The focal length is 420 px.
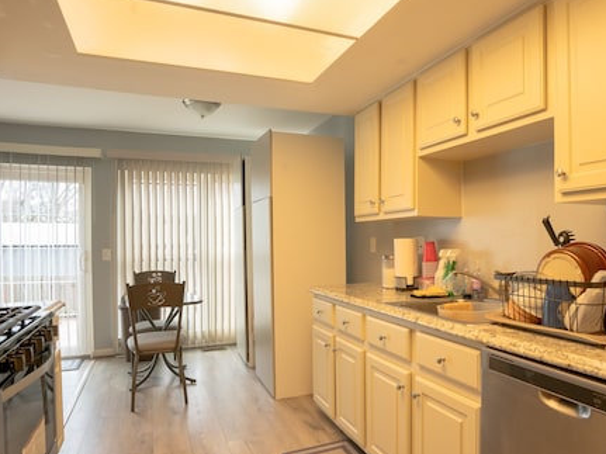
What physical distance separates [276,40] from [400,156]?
98 cm

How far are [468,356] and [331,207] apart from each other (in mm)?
2094

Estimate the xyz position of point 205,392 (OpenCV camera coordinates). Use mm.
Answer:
(-789, 1365, 3473)

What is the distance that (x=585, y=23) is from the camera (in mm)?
1413

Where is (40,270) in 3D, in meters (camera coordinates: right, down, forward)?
(-2.71, 0.46, 4.57)

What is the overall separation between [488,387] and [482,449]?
8.5 inches

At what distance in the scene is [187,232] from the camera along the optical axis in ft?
16.3

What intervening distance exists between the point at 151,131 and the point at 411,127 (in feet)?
11.1

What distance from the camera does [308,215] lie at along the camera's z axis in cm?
337

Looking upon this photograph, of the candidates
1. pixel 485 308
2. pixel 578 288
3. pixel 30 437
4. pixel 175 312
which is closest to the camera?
pixel 578 288

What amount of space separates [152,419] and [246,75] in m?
2.39

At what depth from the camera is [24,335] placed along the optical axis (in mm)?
1559

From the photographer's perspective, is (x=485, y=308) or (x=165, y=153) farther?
(x=165, y=153)

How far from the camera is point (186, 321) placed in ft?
16.2

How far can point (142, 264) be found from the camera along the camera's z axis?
15.8ft

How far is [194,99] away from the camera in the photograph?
2974 millimetres

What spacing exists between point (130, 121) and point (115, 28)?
90.9 inches

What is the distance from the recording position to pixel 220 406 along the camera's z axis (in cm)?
316

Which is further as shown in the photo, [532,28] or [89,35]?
[89,35]

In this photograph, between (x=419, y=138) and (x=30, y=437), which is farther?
(x=419, y=138)

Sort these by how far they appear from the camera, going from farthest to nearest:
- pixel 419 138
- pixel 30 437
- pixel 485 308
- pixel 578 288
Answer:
pixel 419 138 → pixel 485 308 → pixel 30 437 → pixel 578 288

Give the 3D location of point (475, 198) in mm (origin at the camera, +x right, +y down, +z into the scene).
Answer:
(991, -158, 2369)

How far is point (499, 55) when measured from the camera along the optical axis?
5.88 ft
